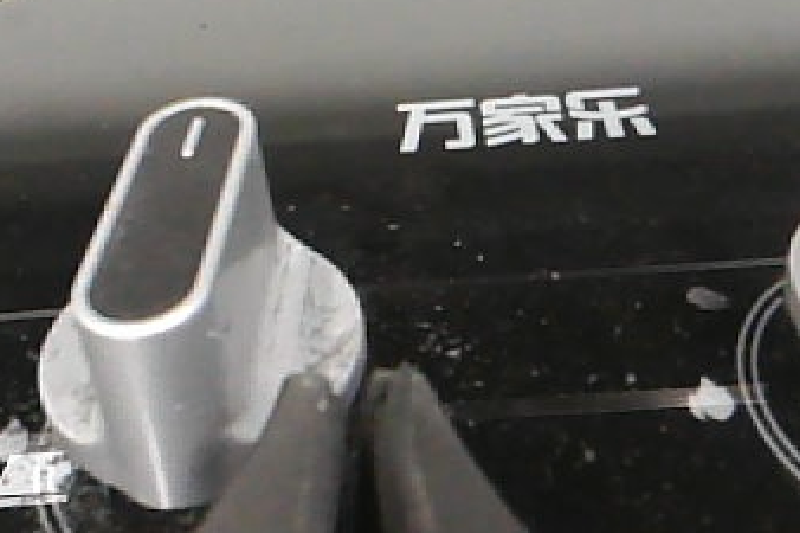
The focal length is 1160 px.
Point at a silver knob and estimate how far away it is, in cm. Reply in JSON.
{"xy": [190, 292], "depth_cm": 13.5}
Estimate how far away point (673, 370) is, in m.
0.170
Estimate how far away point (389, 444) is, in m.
0.088
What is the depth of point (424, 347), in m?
0.178
